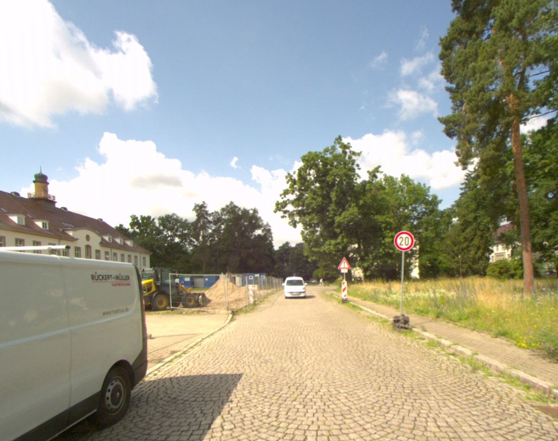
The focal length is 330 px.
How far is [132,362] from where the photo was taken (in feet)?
13.6

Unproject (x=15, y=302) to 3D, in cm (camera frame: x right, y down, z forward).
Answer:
(-208, 66, 271)

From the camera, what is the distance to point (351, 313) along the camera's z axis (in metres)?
16.2

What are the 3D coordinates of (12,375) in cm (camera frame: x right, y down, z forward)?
(-201, 117, 248)

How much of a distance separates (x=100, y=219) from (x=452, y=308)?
85209 mm

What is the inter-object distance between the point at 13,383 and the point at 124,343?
1.61 metres

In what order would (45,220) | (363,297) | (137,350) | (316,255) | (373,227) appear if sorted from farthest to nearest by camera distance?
(45,220) → (373,227) → (316,255) → (363,297) → (137,350)

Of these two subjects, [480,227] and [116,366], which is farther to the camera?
[480,227]

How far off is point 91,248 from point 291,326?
206 feet

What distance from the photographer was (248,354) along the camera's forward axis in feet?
24.1

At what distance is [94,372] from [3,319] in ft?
3.96

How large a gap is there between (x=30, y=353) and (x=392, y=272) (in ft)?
147

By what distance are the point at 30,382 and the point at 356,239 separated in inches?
1549

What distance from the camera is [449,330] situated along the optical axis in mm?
9347

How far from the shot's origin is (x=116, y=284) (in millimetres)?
4137

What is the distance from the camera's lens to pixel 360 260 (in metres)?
38.1

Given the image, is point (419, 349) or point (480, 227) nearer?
point (419, 349)

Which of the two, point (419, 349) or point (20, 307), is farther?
point (419, 349)

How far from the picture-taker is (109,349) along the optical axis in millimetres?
3694

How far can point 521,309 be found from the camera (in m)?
10.1

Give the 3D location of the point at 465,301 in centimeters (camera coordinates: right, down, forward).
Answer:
(612, 261, 1006)

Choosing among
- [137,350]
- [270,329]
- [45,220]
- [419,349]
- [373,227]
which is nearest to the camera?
[137,350]

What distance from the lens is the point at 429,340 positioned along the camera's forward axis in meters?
8.16
